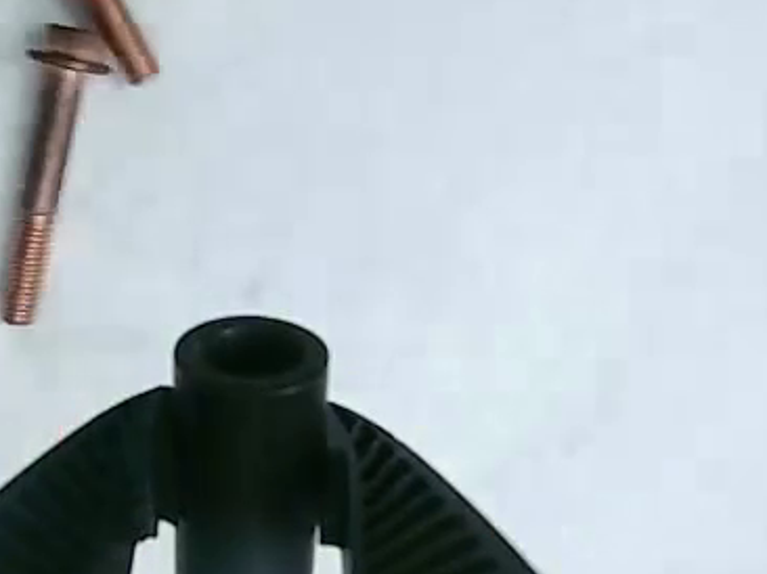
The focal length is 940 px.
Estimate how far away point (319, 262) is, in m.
0.249
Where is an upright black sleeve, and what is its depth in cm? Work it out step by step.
Pixel: (250, 459)
Opposite edges: (176, 466), (330, 474)
Size in the image = sqrt((330 - 176)^2 + (474 - 466)^2) = 154 px
True size: about 2.1 cm
Depth = focal length * true size / size in the image = 940 * 2.1 / 154 = 12.8 cm
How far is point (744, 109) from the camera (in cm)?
25.8
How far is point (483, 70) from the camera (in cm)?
24.7
